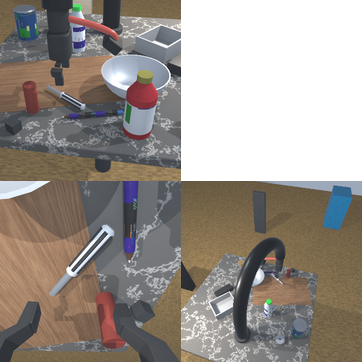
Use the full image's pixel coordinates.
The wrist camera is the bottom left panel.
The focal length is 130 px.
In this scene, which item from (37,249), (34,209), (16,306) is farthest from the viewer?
(16,306)

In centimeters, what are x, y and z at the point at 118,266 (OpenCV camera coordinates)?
(3.9, -0.7, 19.7)

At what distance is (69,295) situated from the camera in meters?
0.223

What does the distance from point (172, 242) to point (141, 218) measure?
0.184ft

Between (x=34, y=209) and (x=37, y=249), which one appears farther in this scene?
(x=37, y=249)

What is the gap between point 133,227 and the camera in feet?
0.494

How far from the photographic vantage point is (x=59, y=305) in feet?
0.775

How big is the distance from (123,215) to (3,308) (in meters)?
0.246

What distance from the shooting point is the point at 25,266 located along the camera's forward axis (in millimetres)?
181

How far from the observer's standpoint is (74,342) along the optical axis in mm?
329

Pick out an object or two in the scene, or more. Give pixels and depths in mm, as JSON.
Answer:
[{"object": "screwdriver", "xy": [85, 256], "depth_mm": 159}, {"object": "block", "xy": [141, 311], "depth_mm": 231}, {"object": "marker", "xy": [130, 216], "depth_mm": 143}, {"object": "cylinder", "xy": [108, 321], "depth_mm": 181}]

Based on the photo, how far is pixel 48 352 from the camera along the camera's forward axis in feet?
7.252

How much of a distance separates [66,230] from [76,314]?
166mm

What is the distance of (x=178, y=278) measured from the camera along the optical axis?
1382 millimetres

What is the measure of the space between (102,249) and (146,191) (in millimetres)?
76

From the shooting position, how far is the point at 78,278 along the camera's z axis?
202 mm

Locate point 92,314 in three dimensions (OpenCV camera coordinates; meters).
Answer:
(0.003, 0.084, 0.261)
